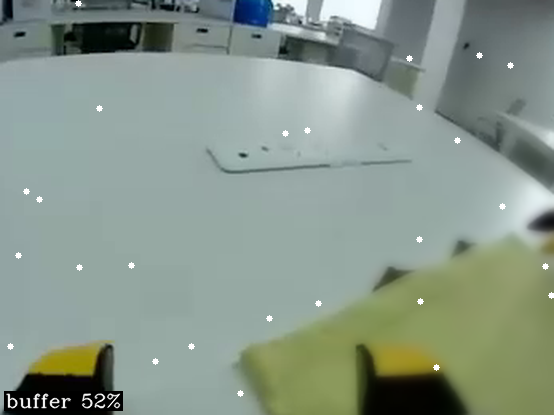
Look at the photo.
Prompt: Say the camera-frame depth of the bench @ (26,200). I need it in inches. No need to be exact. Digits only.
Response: 8

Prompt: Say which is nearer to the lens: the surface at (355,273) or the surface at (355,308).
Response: surface at (355,308)

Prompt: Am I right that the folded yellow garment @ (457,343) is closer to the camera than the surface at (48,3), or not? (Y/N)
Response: Y

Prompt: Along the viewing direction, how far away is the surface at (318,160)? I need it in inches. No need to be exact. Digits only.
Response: 15

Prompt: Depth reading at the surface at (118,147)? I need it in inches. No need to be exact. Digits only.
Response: 12

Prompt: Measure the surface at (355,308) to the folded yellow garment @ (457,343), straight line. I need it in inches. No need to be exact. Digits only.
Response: 3

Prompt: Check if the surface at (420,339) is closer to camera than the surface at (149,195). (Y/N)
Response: Y

